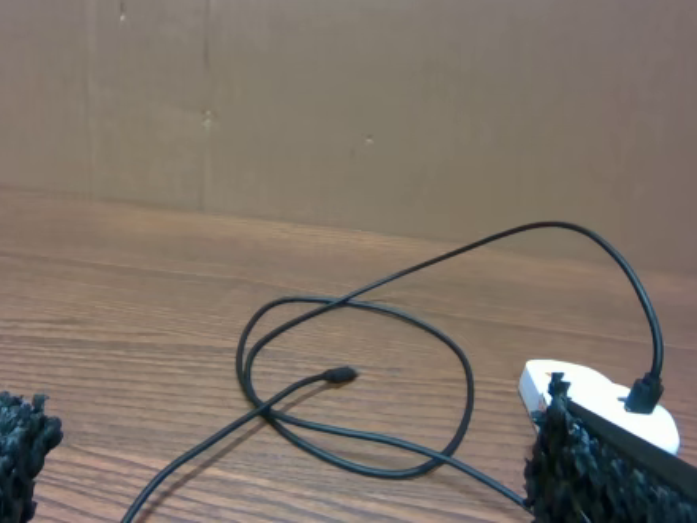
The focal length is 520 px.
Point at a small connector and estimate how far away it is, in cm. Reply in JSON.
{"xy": [648, 389], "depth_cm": 28.3}
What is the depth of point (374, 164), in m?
0.603
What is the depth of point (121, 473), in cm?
29.6
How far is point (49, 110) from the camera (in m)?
0.629
